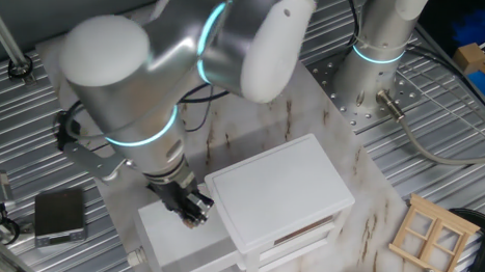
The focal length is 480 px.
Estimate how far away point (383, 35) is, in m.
1.01
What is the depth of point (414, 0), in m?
0.91
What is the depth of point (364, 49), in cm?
106.6
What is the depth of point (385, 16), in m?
0.97
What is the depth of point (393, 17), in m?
0.96
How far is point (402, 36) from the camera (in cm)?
101.6
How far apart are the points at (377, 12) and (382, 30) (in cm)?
4.0
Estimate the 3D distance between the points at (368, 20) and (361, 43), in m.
0.06
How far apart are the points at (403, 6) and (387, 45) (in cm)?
11.4
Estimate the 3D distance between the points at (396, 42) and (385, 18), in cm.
7.3
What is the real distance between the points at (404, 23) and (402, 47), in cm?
8.6
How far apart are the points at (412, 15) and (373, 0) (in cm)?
8.4
